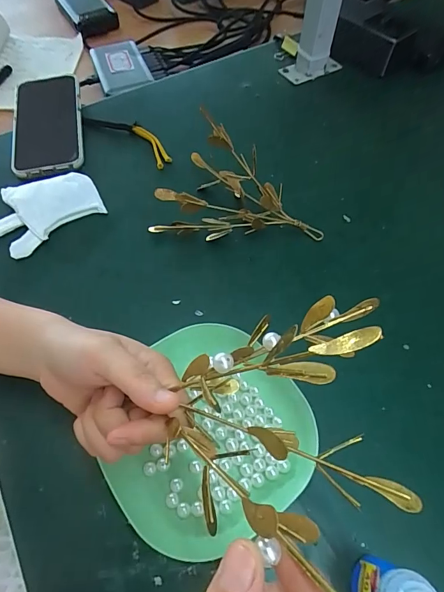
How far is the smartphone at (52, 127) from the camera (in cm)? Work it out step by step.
Edge pixels: (47, 78), (47, 175)
Physical span parallel to the image plane ≈ 11.8 cm
Apparent span = 175 − 78 = 97 px
Focal length ≈ 380 px
Distance from the camera = focal length × physical span / apparent span = 380 × 11.8 / 97 = 46.2 cm
